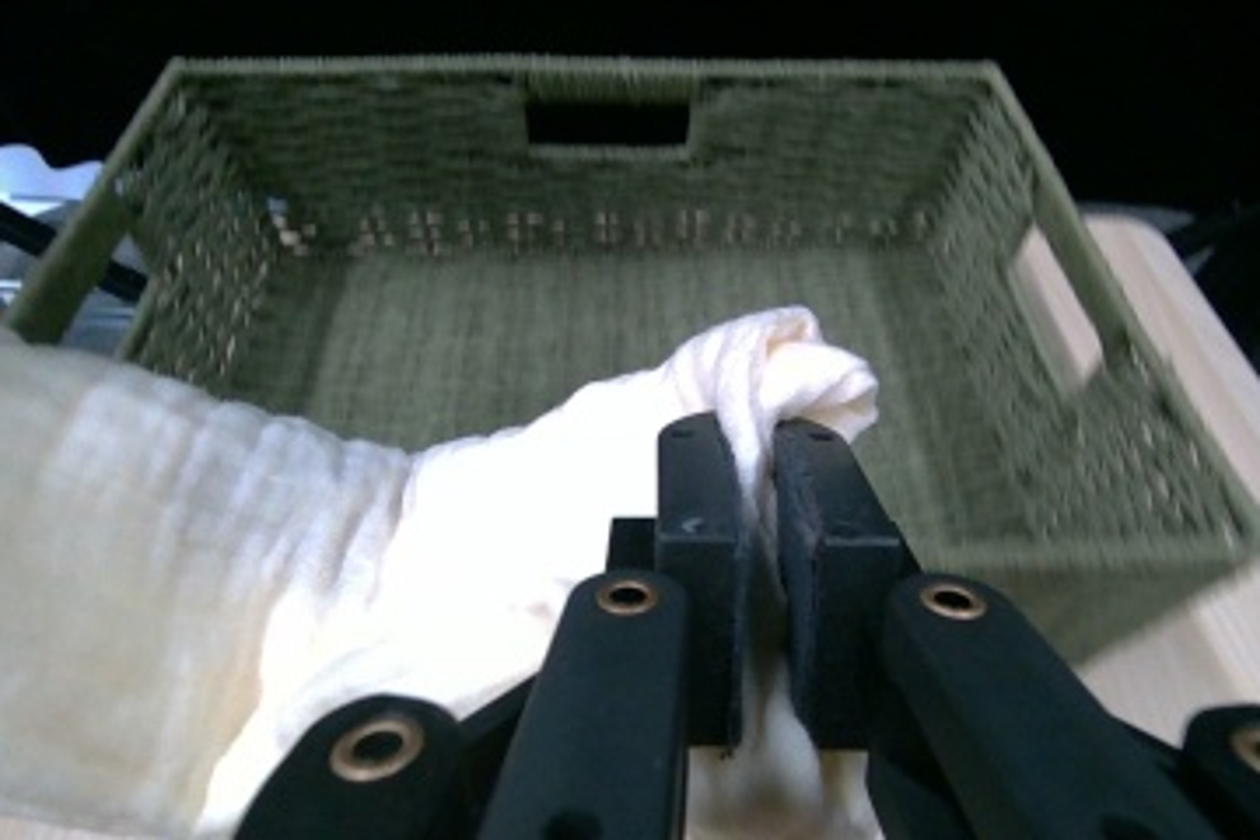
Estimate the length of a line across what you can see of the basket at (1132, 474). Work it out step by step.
Real size ≈ 41.6 cm
Edges: (155, 91), (1195, 413)
Apparent size = √((1195 − 155)² + (413 − 91)²) = 1089 px
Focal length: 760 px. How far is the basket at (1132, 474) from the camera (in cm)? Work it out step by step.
Depth = focal length × real size ÷ apparent size = 760 × 41.6 ÷ 1089 = 29.0 cm
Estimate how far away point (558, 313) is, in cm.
40.8
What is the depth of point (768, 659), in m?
0.086
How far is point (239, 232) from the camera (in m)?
0.377
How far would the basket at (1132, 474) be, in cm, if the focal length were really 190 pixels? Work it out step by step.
Depth = focal length × real size ÷ apparent size = 190 × 41.6 ÷ 1089 = 7.3 cm
